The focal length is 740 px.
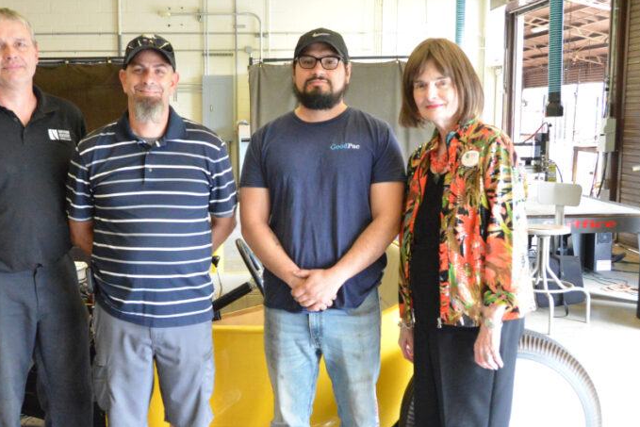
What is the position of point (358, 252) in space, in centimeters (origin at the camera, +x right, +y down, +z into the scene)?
(12, 12, 231)

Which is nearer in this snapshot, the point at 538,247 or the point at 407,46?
the point at 538,247

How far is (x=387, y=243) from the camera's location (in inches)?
93.0

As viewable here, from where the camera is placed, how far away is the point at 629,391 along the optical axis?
13.8 feet

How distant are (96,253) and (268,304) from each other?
0.58m

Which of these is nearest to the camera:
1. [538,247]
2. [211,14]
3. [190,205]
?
[190,205]

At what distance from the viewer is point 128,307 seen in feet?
7.45

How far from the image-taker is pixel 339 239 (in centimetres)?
234

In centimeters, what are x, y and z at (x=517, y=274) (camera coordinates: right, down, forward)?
(54, 17, 206)

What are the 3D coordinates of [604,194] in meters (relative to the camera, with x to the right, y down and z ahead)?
(3.44, -0.22, 9.24)

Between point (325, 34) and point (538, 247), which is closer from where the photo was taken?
point (325, 34)

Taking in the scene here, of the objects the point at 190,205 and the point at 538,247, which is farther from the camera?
the point at 538,247

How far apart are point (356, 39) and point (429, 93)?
352 inches

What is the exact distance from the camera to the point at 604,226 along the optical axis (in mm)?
6439

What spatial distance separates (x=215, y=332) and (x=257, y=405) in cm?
34

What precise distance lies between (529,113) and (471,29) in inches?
111

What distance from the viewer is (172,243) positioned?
2.26 meters

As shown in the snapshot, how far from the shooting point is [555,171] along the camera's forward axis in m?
7.94

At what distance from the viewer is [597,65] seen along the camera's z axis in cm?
1447

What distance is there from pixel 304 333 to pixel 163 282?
0.49 meters

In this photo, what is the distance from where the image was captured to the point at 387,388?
9.03ft

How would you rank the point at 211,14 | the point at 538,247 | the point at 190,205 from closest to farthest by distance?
1. the point at 190,205
2. the point at 538,247
3. the point at 211,14

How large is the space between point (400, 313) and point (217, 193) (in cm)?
71
